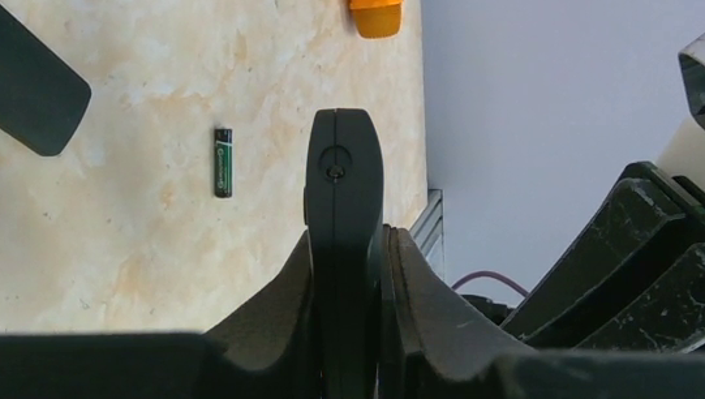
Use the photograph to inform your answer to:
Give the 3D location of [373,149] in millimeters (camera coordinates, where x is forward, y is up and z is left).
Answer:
(99, 9, -4)

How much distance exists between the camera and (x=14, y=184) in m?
0.227

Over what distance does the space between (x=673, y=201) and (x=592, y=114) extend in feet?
2.033

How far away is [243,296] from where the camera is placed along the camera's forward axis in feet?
1.285

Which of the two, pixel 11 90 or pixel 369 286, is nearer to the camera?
pixel 369 286

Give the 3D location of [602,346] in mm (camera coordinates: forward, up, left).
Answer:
(179, -46, -79)

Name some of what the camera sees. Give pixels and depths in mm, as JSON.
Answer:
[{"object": "black battery cover", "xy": [11, 93], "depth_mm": 215}]

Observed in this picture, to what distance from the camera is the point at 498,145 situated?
2.670 feet

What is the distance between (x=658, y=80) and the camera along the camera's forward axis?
701mm

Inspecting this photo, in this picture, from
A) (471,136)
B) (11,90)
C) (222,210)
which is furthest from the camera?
(471,136)

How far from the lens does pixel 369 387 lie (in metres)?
0.113

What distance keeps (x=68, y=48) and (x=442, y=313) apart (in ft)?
0.721

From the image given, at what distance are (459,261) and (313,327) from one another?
2.710 feet

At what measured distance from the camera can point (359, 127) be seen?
0.330ft

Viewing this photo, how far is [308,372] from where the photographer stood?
0.326 ft

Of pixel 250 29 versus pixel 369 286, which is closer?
pixel 369 286

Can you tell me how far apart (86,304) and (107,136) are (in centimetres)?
8.0

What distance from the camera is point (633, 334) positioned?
6.83 inches
